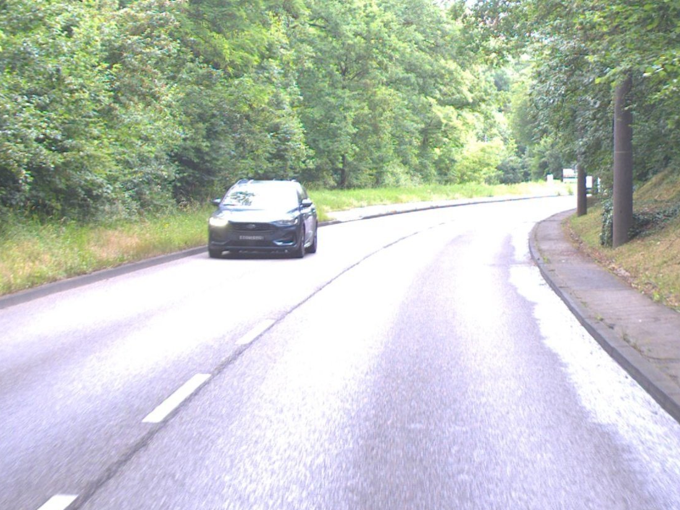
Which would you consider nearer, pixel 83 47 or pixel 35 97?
pixel 83 47

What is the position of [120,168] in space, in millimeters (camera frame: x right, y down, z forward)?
(-3584, -1412, 34735)

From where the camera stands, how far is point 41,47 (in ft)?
95.1

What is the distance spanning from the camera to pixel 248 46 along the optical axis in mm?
57995

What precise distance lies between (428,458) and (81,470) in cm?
193

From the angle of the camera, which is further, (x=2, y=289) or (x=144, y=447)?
(x=2, y=289)

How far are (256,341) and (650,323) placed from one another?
13.5 ft

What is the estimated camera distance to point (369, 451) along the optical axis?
11.9 meters

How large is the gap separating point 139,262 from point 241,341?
48.2 feet

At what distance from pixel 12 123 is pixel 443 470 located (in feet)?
64.6

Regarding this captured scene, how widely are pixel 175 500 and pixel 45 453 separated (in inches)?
76.7

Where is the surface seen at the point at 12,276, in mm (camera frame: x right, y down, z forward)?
(-3854, 255, 25081)

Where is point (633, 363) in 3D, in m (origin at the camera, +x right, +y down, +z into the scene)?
(2.43, 0.89, 17.45)

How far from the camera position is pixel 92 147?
34.2 meters

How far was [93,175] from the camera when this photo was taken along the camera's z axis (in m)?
34.9

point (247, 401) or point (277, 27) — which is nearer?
point (247, 401)

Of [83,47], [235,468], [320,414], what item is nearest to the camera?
[235,468]

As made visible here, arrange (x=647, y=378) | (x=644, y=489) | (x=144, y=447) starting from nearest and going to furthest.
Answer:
(x=644, y=489) → (x=144, y=447) → (x=647, y=378)

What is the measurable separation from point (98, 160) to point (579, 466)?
24431 millimetres

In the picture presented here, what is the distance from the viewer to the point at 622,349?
18213mm

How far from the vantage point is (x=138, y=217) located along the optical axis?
129ft

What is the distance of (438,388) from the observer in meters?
15.3

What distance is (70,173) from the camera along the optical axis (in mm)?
34884
